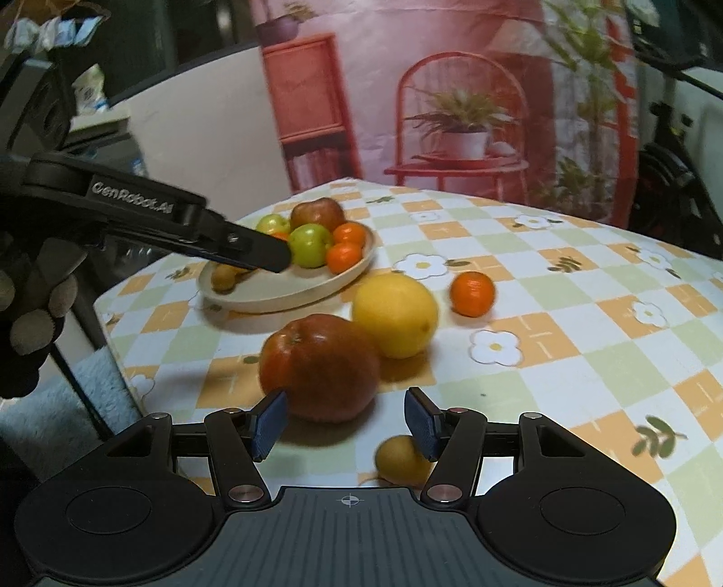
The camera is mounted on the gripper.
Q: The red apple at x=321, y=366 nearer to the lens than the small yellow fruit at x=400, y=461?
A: No.
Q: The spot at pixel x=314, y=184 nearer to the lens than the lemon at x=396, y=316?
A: No.
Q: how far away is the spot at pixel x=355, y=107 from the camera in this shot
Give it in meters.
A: It's roughly 0.797 meters from the lens.
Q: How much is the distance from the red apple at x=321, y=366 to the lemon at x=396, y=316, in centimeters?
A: Roughly 6.0 centimeters.
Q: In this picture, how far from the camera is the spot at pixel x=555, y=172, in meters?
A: The camera is 0.868 meters from the spot at pixel x=555, y=172.
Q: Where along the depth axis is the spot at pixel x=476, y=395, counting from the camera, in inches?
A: Roughly 7.5 inches.
